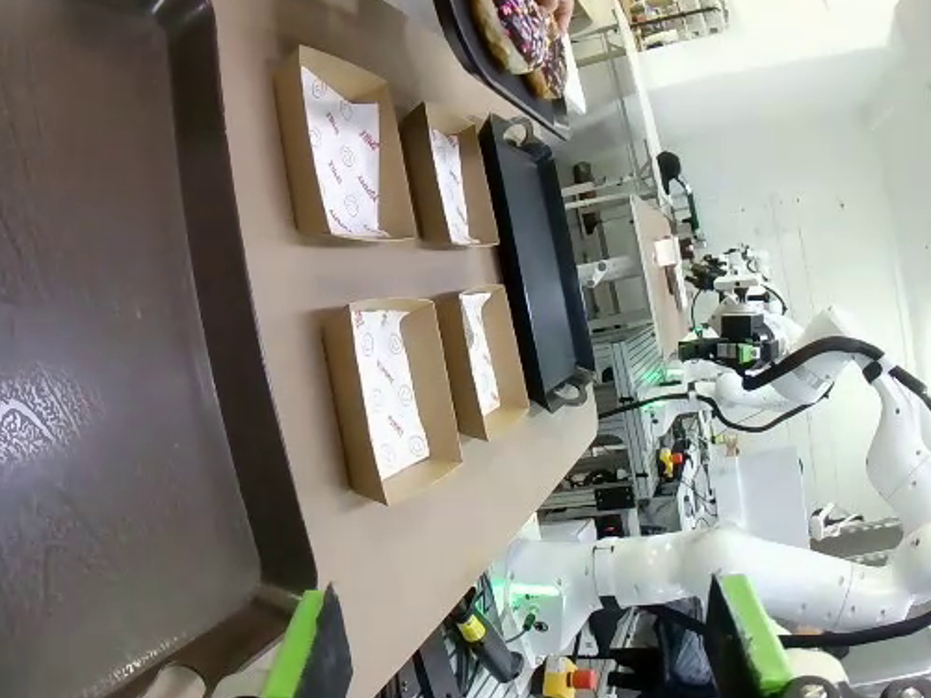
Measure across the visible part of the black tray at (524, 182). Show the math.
Real size: about 40.8 cm
Opposite edges: (510, 121), (565, 402)
Size in pixels = sqrt((565 - 510)^2 + (402 - 121)^2) = 286 px
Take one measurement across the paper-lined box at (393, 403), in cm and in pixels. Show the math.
Real size: about 15.3 cm
Opposite edges: (374, 300), (411, 494)
Size in pixels = sqrt((411 - 374)^2 + (494 - 300)^2) = 197 px
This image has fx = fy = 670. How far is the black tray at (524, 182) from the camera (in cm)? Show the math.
Distance from the camera = focal length * real size / size in pixels = 670 * 40.8 / 286 = 95.6 cm
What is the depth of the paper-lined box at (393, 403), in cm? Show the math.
Distance from the camera = focal length * real size / size in pixels = 670 * 15.3 / 197 = 52.0 cm
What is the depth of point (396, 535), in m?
0.51
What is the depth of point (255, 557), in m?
0.36
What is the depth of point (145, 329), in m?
0.31
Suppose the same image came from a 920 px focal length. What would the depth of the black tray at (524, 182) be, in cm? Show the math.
Distance from the camera = focal length * real size / size in pixels = 920 * 40.8 / 286 = 131.2 cm
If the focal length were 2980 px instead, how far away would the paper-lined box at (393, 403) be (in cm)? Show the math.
Distance from the camera = focal length * real size / size in pixels = 2980 * 15.3 / 197 = 231.4 cm
